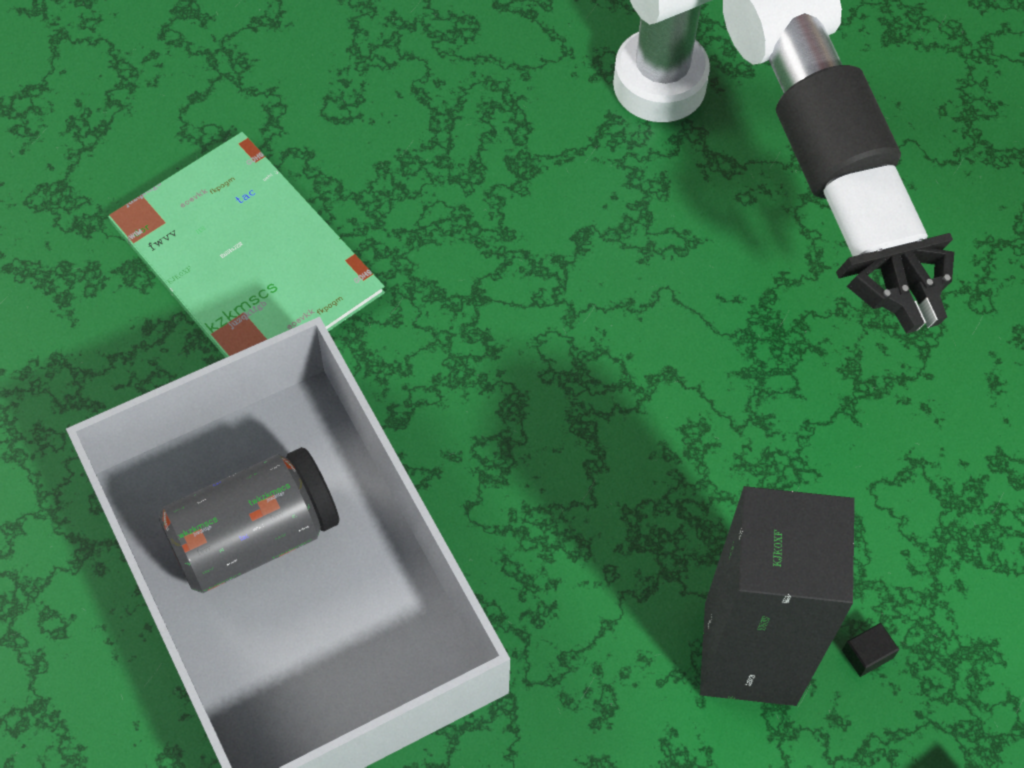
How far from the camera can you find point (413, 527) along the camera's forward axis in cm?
124.2

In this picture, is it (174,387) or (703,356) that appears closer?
(174,387)

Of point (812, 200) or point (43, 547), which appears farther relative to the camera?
point (812, 200)

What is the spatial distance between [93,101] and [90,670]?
505 millimetres

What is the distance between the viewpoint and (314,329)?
49.56 inches

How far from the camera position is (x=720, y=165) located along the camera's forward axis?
55.87 inches

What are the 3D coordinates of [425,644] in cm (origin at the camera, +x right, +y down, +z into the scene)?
(-6.2, 18.7, 121.5)

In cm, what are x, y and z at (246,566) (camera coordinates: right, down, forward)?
(-18.8, 13.0, 120.1)

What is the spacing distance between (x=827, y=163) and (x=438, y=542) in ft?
1.26

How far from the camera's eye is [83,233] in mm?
1378

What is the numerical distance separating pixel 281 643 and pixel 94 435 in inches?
7.99

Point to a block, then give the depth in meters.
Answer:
(870, 649), 1.199 meters

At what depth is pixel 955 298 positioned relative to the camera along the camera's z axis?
1362 millimetres

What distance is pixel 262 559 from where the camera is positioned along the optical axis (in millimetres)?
1205

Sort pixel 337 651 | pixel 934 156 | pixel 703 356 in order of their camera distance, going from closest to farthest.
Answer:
pixel 337 651, pixel 703 356, pixel 934 156

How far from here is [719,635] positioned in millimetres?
1107

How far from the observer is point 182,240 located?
53.70 inches

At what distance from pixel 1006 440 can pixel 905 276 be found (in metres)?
0.20

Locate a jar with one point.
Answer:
(248, 519)
